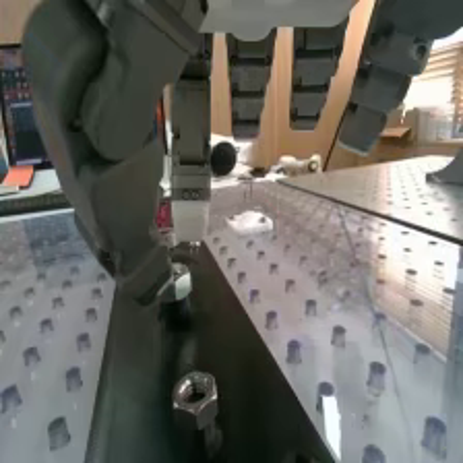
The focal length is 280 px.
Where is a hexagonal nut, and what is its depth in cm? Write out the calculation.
Position in the image: (195, 397)
Endpoints: (174, 400), (215, 400)
Size in pixels = 215 - 174 = 41 px
Actual size ≈ 1.2 cm
Depth = focal length * actual size / size in pixels = 280 * 1.2 / 41 = 8.2 cm
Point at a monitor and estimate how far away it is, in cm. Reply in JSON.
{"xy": [25, 147], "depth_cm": 97.9}
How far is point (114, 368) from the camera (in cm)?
11.6
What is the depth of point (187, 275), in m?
0.144
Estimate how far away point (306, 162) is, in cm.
286.0
